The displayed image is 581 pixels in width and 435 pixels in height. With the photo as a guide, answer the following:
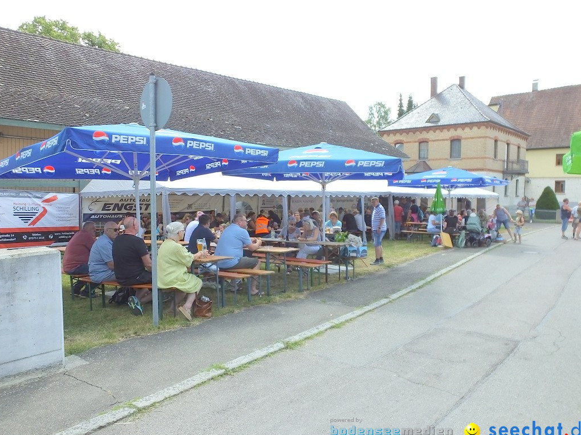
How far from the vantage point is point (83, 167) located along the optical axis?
31.7 feet

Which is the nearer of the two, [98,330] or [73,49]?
[98,330]

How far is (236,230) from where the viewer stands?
7.92m

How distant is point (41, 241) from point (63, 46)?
32.9 ft

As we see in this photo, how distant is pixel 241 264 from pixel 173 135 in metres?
2.47

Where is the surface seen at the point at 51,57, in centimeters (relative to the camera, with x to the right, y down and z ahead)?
(-917, -615, 1774)

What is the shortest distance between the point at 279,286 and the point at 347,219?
7.04 m

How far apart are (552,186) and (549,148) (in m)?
3.59

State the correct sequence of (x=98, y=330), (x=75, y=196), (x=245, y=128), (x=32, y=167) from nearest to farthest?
(x=98, y=330)
(x=32, y=167)
(x=75, y=196)
(x=245, y=128)

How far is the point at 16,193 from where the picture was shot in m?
12.5

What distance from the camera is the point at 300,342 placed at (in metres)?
5.62

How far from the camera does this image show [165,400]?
13.3 ft

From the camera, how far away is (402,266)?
38.5ft

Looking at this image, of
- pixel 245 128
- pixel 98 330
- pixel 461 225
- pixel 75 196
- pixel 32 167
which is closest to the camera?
pixel 98 330

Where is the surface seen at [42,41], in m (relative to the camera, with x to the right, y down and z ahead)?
(-9.84, -6.98, 18.30)

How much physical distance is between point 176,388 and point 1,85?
1458cm

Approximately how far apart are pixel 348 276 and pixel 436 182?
311 inches

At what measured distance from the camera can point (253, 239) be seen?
365 inches

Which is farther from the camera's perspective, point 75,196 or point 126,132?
point 75,196

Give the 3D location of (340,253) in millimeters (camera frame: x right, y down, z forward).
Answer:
(1095, 782, 10034)

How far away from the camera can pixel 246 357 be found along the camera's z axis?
5.03 m

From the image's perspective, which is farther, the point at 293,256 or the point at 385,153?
the point at 385,153

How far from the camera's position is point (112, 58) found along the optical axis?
20.4 metres
